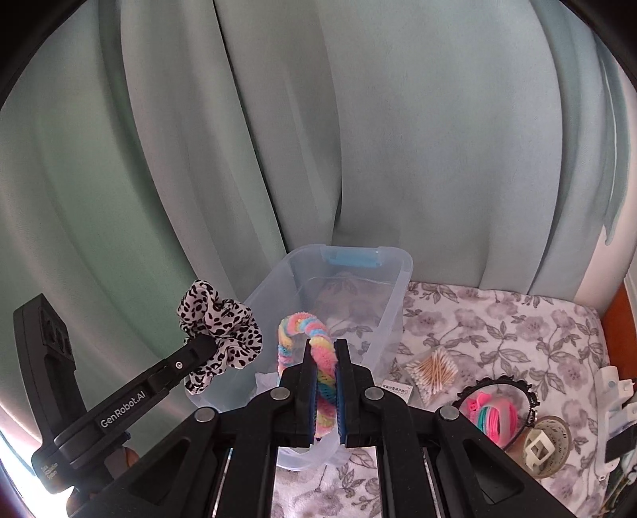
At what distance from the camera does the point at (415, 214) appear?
~14.4 in

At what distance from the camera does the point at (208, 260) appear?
~12.5 in

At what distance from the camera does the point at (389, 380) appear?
~13.1 in

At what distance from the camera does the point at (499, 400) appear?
~9.0 in

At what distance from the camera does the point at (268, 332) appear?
~15.1 in

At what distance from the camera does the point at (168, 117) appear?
~8.7 in

